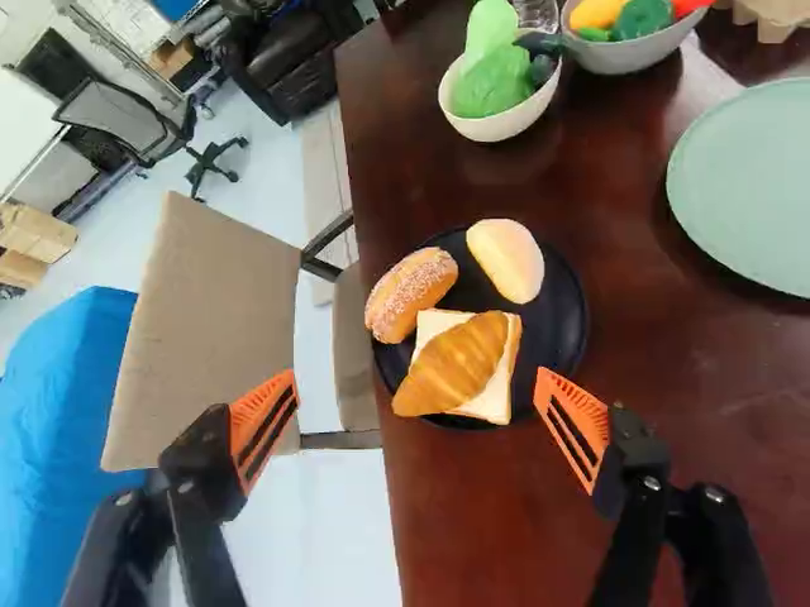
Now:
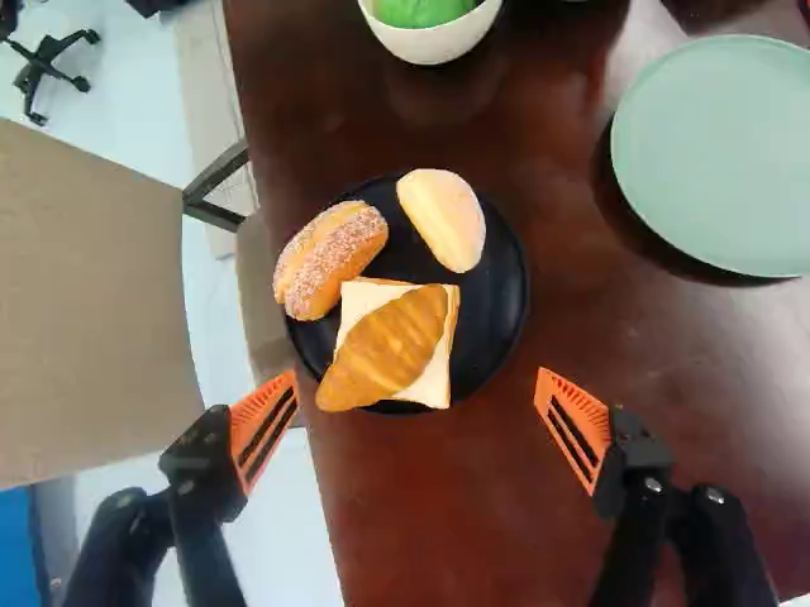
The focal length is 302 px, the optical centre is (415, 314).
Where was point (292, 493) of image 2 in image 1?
[359, 533]
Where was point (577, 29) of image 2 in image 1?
[630, 97]
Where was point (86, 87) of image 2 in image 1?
[236, 179]
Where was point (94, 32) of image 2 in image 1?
[244, 138]
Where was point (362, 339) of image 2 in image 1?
[432, 353]
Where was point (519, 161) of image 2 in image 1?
[577, 209]
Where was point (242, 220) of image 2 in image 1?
[339, 273]
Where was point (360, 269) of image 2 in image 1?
[434, 302]
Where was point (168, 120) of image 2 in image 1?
[292, 200]
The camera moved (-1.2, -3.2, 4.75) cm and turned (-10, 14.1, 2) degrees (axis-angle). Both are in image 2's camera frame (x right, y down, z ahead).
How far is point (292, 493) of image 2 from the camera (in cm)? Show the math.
Same point in image 1: (359, 533)
Lens distortion: small
Without the rotation = (359, 533) rotated by (10, -14.1, -2) degrees = (294, 476)
Disparity in y = 476 - 493 = -17 px
Pixels from centre = 476 - 314 = 162 px
Depth = (focal length · move down - pixels from centre · move ahead) / disparity = (302 · (-3.2) - 162 · 4.75) / (-17) = (-966.4 - 769.5) / (-17) = -1735.9 / (-17) = 102.1 cm
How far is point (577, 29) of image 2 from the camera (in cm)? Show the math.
Same point in image 1: (630, 97)
Lens distortion: small
Without the rotation = (630, 97) rotated by (10, -14.1, -2) degrees = (547, 37)
Disparity in x = 547 - 577 = -30 px
Pixels from centre = 547 - 415 = 132 px
Depth = (focal length · move right - pixels from centre · move ahead) / disparity = (302 · (-1.2) - 132 · 4.75) / (-30) = (-362.4 - 627) / (-30) = -989.4 / (-30) = 33.0 cm
